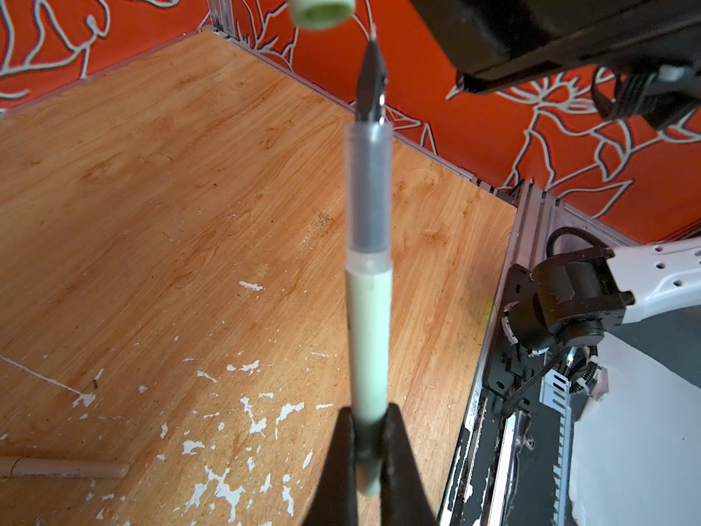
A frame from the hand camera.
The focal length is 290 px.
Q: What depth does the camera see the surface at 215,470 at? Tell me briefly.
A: About 0.285 m from the camera.
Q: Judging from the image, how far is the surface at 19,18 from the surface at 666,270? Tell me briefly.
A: Straight line: 0.819 m.
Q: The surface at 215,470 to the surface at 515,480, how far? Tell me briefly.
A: Looks like 0.312 m.
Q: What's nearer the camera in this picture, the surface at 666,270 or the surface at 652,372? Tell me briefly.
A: Closer: the surface at 666,270
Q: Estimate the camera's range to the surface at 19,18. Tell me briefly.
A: Close to 0.409 m.
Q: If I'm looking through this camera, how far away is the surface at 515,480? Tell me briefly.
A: I'd say 0.325 m.
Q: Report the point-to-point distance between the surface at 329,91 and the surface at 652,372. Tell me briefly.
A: They're about 0.748 m apart.
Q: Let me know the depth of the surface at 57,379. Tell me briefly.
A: It's 0.297 m away.
